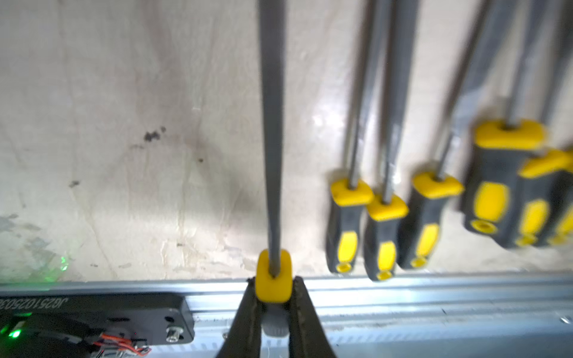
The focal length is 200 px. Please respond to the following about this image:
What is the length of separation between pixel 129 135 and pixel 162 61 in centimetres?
3.0

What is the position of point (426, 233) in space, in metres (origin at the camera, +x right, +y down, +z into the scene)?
(0.072, 0.027, 0.097)

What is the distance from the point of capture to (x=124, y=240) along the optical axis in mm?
108

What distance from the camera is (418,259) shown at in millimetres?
107

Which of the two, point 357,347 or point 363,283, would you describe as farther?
point 357,347

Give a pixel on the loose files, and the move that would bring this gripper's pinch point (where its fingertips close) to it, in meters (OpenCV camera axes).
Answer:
(385, 217), offset (0.048, -0.032, -0.004)

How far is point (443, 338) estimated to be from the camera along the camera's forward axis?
0.23m

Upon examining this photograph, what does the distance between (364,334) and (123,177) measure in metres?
0.24

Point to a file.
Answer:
[271,124]

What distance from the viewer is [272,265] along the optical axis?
8.1 centimetres

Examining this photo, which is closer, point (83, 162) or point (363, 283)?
point (83, 162)

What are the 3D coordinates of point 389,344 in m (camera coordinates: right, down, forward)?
(0.127, 0.181, 0.228)

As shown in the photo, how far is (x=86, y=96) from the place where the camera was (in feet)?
0.21

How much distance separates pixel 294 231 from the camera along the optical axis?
0.11m

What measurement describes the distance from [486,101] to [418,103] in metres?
0.03

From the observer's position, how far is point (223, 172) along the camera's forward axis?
0.281 feet

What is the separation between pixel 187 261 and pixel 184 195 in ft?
0.17

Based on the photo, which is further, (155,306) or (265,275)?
(155,306)

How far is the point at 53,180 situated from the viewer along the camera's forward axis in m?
0.08
